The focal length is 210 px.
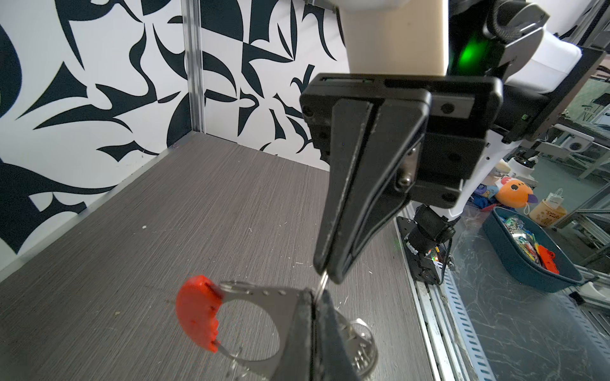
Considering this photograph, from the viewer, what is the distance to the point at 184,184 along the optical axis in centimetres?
55.6

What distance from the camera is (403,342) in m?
0.41

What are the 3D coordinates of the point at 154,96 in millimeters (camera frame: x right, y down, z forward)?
(-429, -217, 576)

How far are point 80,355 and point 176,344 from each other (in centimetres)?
11.2

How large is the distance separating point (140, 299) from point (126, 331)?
0.04 metres

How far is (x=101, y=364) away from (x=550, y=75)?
704 mm

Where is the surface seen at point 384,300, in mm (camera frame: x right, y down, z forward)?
(154, 240, 460)

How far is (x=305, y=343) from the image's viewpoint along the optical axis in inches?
2.58

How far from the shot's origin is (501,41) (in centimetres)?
16.0

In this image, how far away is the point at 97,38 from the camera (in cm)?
40.7

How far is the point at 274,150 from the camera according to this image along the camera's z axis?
836 millimetres

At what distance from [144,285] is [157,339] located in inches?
3.59

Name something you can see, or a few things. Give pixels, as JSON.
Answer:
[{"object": "flat silver plate", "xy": [270, 294]}, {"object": "keyring", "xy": [236, 286]}, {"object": "thin silver wire", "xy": [323, 284]}]

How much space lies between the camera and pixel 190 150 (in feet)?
2.19

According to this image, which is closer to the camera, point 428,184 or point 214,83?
point 428,184

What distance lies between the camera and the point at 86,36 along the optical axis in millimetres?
387

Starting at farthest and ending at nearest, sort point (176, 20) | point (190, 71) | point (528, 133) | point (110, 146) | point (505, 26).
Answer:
point (190, 71), point (176, 20), point (110, 146), point (528, 133), point (505, 26)

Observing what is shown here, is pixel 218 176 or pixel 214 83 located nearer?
pixel 218 176
